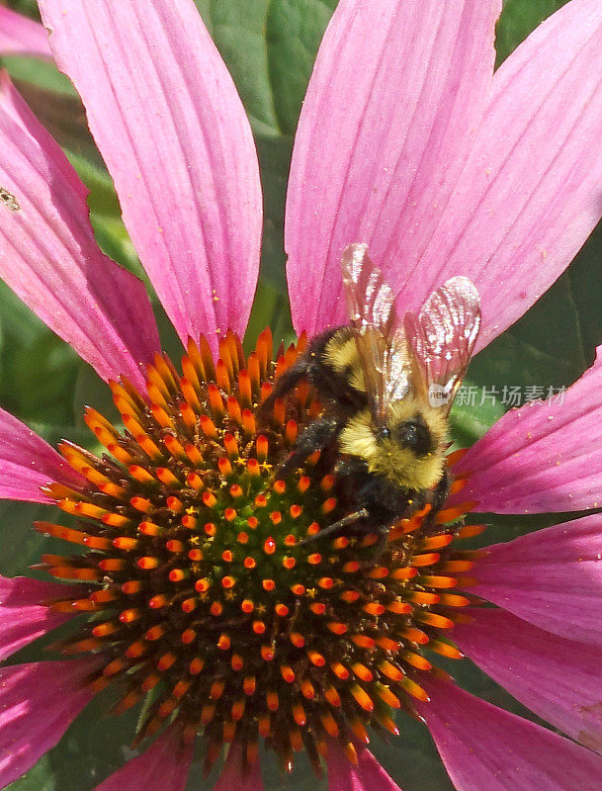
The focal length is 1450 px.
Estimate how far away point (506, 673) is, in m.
0.112
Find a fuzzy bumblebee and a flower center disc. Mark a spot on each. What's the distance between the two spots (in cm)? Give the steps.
Fuzzy bumblebee: at (387, 395), depth ≈ 10.4 cm
Flower center disc: at (246, 569), depth ≈ 10.4 cm
Gap in the image plane ≈ 1.6 cm
Depth gap = 10.4 − 10.4 = 0.0 cm
Straight-line distance = √(gap in the image plane² + depth gap²) = √(1.6² + 0.0²) = 1.6 cm
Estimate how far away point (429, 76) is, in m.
0.113
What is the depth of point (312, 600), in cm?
10.4
